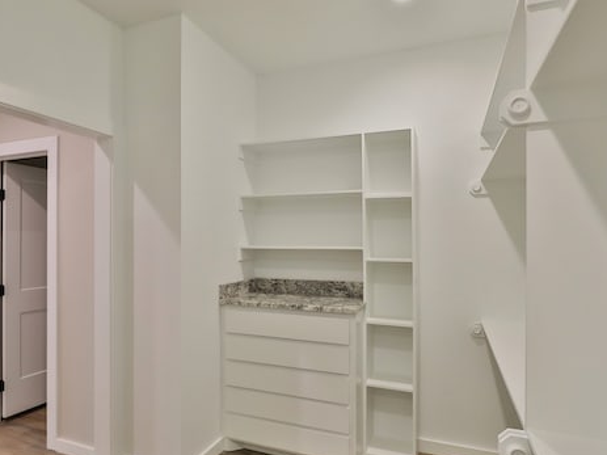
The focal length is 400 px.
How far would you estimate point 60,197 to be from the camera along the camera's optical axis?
261cm

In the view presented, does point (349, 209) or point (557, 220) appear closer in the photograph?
point (557, 220)

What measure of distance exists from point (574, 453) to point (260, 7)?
2.38m

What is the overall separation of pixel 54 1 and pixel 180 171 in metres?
1.06

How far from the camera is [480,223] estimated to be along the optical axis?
106 inches

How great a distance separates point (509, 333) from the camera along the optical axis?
240cm

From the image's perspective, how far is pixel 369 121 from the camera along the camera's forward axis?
293cm

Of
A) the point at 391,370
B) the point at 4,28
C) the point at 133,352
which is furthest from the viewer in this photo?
the point at 391,370

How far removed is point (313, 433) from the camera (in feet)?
7.99

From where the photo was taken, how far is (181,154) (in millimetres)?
2280

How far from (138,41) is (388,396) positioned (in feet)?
9.32

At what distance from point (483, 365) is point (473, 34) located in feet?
6.96

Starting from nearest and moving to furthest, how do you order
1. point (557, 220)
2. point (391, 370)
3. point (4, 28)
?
point (557, 220)
point (4, 28)
point (391, 370)

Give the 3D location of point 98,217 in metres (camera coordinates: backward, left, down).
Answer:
(-2.35, 1.27, -0.07)

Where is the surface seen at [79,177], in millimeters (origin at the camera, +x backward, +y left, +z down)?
(-2560, 1520, -337)

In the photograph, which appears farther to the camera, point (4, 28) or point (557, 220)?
point (4, 28)

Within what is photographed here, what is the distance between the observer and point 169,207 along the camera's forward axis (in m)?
2.28

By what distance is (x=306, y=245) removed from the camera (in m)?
2.99

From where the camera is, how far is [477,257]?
8.83 ft

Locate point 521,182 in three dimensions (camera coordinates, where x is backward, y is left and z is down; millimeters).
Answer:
(-2548, -1297, -265)

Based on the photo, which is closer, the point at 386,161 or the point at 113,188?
the point at 113,188

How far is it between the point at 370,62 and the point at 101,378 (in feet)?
9.13

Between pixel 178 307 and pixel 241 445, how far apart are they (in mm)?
1128
